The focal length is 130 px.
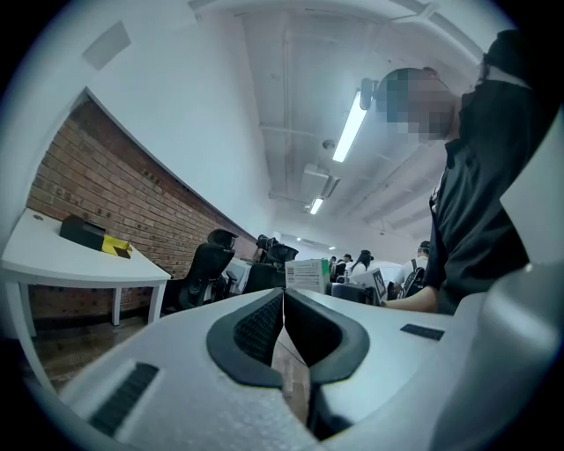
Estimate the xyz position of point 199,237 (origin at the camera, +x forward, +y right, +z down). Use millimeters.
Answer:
(1674, -1138, 197)

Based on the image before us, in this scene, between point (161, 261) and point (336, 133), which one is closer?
point (161, 261)

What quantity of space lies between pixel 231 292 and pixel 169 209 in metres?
1.14

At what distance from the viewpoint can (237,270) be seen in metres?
2.14

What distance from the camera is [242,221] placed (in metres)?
2.71

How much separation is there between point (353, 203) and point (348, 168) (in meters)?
1.59

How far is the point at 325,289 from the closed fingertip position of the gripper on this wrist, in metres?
0.09

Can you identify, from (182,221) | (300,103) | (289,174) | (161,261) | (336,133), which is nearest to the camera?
(161,261)

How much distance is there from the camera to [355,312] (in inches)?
2.42

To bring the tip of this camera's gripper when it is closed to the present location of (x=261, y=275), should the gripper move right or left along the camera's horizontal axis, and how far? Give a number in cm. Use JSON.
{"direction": "left", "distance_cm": 20.1}

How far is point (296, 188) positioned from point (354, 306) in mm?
4071

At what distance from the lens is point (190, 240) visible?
4.925 ft

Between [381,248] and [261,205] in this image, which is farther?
[381,248]

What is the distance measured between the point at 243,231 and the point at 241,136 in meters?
2.06

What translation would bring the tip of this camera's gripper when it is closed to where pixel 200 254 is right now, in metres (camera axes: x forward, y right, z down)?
(0.808, -0.631, 0.185)

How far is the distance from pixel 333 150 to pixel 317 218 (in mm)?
3172

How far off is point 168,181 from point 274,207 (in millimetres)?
4084

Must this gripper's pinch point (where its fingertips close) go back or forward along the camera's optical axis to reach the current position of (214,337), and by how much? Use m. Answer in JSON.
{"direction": "back", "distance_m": 0.066}

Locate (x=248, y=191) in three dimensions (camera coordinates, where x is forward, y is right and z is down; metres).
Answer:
(2.587, -0.672, -0.638)

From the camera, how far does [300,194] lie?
419.7 centimetres

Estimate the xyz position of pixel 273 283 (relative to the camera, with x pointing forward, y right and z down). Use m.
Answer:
(1.238, -0.078, 0.590)

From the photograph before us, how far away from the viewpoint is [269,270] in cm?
123.5

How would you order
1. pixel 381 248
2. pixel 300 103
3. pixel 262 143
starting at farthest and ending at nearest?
pixel 381 248 → pixel 262 143 → pixel 300 103

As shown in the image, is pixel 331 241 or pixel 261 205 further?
pixel 331 241

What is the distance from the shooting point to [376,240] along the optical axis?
450.4 cm

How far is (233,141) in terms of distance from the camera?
5.210ft

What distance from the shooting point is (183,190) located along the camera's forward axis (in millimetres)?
1217
